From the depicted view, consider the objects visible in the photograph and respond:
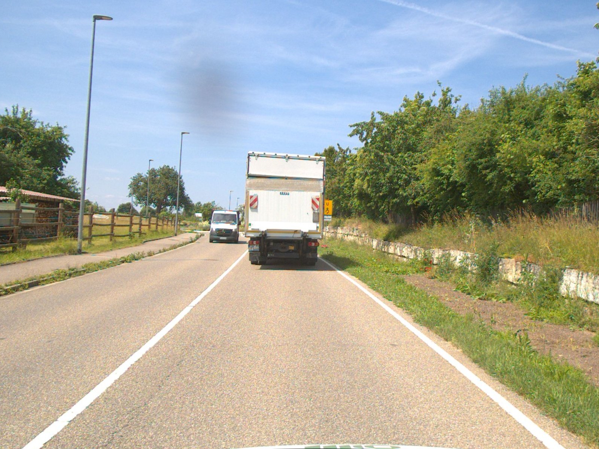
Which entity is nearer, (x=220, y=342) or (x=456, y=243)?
(x=220, y=342)

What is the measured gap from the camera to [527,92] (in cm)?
2029

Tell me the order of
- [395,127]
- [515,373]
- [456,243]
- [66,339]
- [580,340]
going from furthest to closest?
[395,127]
[456,243]
[580,340]
[66,339]
[515,373]

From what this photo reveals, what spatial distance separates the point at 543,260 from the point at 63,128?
130 ft

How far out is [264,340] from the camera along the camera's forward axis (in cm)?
794

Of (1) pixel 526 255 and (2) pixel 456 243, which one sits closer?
(1) pixel 526 255

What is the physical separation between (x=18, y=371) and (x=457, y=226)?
17.1 m

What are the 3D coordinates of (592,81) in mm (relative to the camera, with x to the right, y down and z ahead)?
(6809, -3183, 13804)

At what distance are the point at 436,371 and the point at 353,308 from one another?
4793 mm

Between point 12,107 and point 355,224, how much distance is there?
2571 centimetres

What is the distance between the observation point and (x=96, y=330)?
27.8 feet

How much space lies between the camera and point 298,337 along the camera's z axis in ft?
27.0

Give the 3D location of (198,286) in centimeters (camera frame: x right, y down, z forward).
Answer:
(-235, 139, 1431)

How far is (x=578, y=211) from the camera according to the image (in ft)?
49.8

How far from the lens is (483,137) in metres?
18.1

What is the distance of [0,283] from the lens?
12.5 m

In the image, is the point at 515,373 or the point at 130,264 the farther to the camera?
the point at 130,264

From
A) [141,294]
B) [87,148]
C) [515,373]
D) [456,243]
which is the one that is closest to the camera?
[515,373]

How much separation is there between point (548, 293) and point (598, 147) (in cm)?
521

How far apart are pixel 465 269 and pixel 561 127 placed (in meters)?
4.54

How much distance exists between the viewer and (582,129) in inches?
551

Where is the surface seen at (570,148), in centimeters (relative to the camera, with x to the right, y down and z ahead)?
(678, -181, 1491)

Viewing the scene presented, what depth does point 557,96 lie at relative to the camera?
16.4m
